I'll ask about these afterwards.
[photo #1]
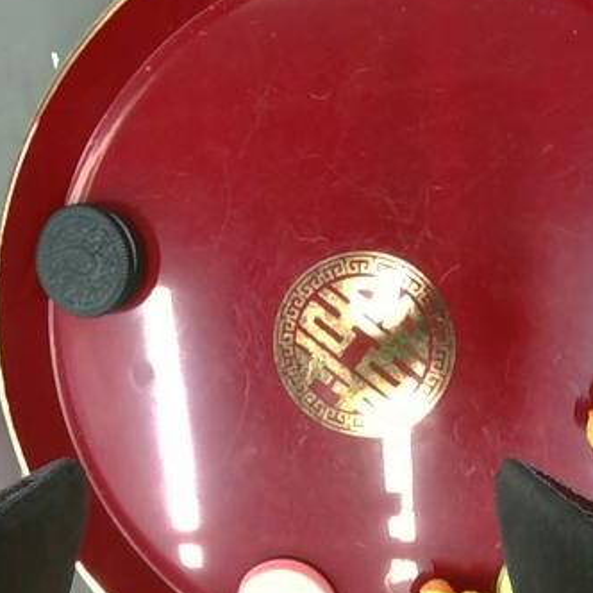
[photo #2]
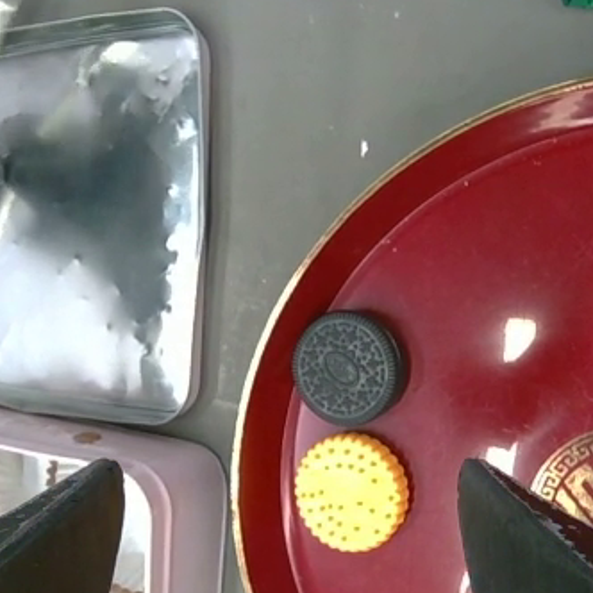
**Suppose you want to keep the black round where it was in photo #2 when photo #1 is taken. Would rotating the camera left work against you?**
No.

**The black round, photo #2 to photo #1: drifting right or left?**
Left.

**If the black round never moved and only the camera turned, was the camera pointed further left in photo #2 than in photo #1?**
Yes.

